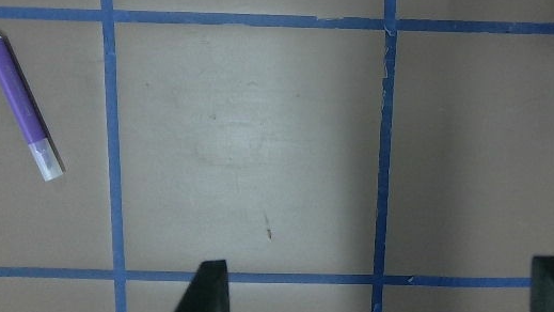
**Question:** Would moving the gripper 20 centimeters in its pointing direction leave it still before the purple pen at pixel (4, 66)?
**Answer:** Yes

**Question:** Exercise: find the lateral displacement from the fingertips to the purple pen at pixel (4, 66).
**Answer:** Left by 29.6 centimeters

